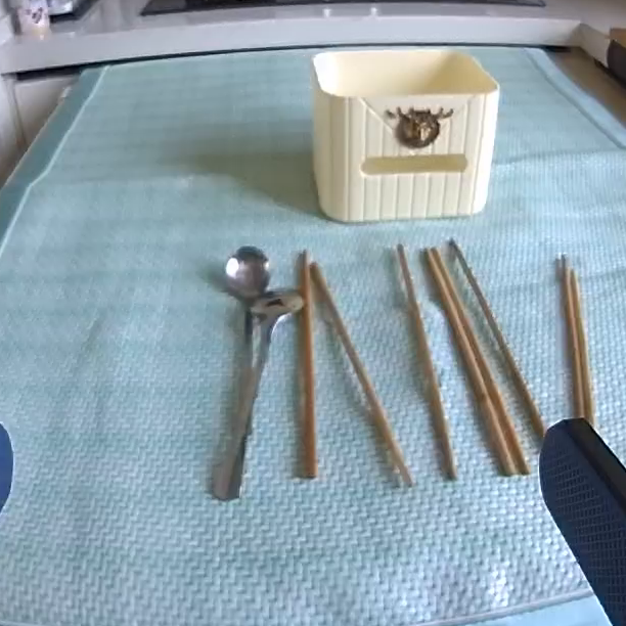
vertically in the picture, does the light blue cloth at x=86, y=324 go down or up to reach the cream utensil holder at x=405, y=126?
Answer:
up
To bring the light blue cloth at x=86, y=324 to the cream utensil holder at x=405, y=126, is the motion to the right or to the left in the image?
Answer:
right
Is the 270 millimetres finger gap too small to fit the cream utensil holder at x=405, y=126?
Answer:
no
